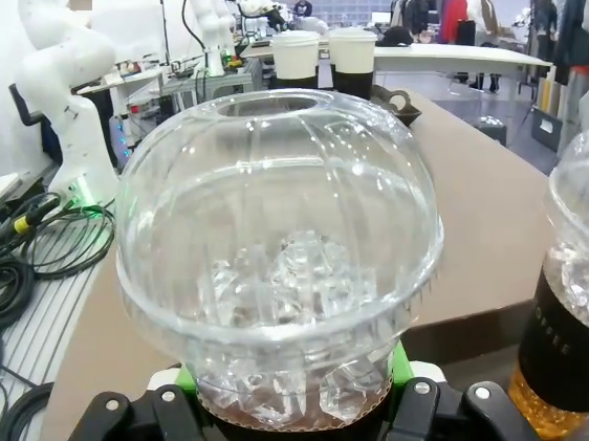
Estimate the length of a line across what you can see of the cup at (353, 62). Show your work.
Real size ≈ 8.4 cm
Endpoints: (331, 60), (374, 65)
Size in pixels = √((374 - 331)² + (65 - 60)²) = 43 px
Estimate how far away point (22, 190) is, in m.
0.768
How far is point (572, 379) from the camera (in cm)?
13.8
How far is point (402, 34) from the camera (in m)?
2.051
